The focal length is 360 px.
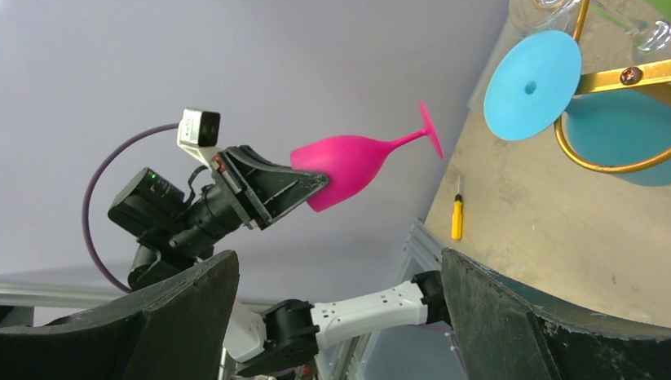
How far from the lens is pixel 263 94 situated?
0.716 meters

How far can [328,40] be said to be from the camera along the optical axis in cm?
70.7

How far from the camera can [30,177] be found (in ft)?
2.180

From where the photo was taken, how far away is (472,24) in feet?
2.502

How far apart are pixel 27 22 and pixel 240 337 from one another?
24.21 inches

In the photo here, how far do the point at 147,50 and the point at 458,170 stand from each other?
0.674m

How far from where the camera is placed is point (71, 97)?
637 millimetres

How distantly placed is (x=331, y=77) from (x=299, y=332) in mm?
493

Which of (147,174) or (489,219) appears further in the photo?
(489,219)

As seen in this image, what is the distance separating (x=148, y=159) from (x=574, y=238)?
0.768 m

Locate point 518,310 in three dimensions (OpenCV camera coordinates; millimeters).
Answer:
(43, 28, 81)

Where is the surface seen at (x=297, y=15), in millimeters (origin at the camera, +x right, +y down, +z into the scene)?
(-71, -331, 678)

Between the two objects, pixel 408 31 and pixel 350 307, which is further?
pixel 408 31

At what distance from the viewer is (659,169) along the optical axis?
263mm

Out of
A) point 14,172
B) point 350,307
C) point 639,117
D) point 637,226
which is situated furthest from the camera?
point 14,172

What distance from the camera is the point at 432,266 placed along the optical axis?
2.743 ft

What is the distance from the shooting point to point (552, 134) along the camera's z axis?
0.595 metres

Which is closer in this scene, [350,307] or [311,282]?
[350,307]

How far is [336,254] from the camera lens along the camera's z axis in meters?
0.898

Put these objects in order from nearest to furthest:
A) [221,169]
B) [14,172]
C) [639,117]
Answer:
[639,117]
[221,169]
[14,172]

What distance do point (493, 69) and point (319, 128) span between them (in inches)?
14.97

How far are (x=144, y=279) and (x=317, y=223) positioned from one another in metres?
0.466

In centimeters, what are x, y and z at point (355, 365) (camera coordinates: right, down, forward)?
(6.2, 55.8, 111.1)
